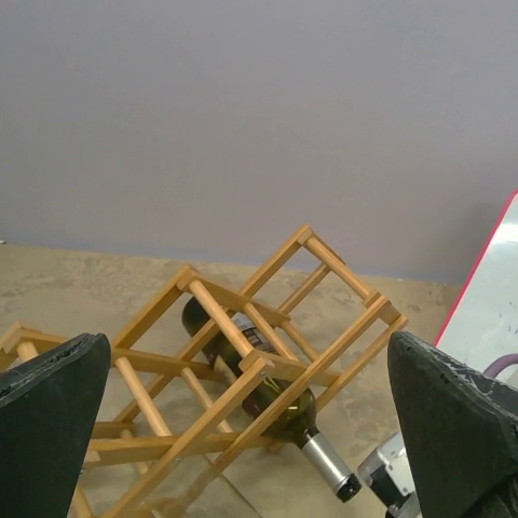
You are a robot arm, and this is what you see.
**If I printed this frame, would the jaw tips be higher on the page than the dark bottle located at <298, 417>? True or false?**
True.

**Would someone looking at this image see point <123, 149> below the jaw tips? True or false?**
False.

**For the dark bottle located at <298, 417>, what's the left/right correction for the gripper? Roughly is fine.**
My estimate is 0.04 m right.

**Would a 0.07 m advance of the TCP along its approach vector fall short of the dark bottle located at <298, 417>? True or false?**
True.

